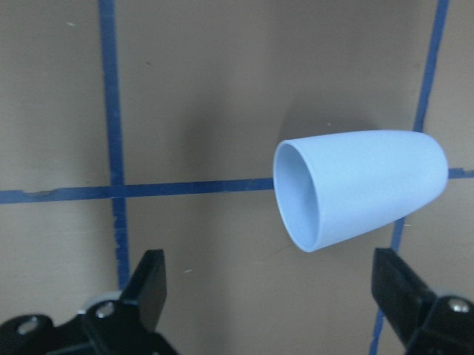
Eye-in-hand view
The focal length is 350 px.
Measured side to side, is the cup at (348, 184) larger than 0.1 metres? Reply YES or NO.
NO.
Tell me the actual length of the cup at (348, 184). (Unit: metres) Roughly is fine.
0.13 metres.
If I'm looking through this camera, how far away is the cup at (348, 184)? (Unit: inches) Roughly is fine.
9 inches.
